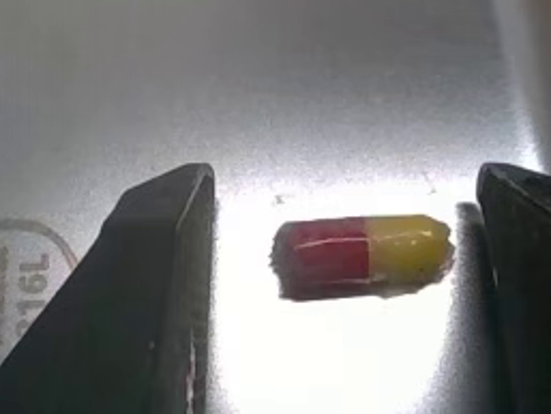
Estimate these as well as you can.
From the viewpoint of this photo, the surface at (37,408) is 6 cm away.
The z-distance from the camera to the surface at (224,11) is 12 cm.
Seen from the camera, the surface at (37,410) lies at a depth of 6 cm.
The z-distance from the camera to the surface at (331,370) is 10 cm.
From the lens, the surface at (341,249) is about 10 cm away.
The surface at (181,142) has a depth from the camera of 11 cm.
The surface at (241,37) sits 12 cm from the camera.
The real-world distance between the surface at (37,410) and the surface at (341,249) is approximately 4 cm.
